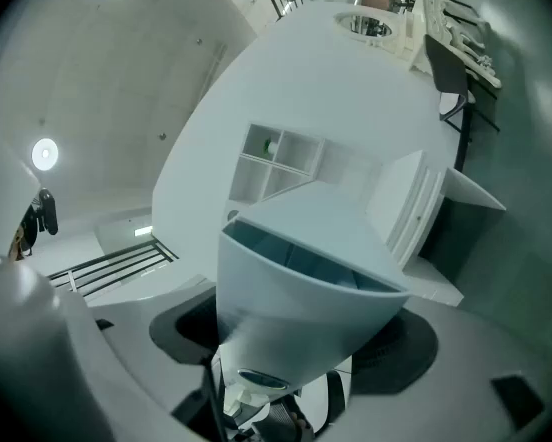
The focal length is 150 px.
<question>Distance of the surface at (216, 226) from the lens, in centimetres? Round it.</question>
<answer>173 centimetres.</answer>
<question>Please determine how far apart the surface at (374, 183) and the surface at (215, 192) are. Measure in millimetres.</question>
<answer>1594 millimetres.</answer>
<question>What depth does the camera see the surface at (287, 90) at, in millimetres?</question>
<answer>1038 millimetres.</answer>
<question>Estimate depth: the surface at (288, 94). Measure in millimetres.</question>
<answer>1042 millimetres.</answer>
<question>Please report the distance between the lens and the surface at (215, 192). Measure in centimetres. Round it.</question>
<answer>164 centimetres.</answer>
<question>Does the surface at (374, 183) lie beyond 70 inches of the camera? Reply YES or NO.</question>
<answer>NO.</answer>
